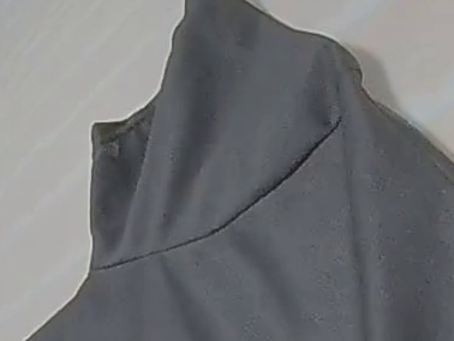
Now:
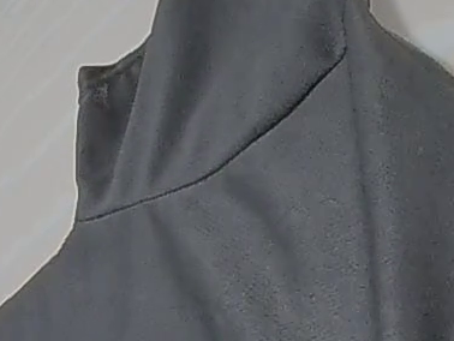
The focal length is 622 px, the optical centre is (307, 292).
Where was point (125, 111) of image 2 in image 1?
[136, 166]
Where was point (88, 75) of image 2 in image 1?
[101, 130]
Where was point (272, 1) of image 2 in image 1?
[272, 68]
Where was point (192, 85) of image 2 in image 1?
[199, 145]
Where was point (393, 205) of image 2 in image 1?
[382, 267]
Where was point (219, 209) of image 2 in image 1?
[225, 263]
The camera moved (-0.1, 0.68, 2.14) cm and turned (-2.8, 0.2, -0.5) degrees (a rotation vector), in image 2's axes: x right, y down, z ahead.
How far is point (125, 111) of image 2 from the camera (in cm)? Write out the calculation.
Same point in image 1: (136, 166)
Lens distortion: too large to triangulate
Depth by eye ≈ 30.3 cm
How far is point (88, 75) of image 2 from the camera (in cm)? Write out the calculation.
Same point in image 1: (101, 130)
Lens distortion: too large to triangulate
Depth by eye ≈ 31.1 cm
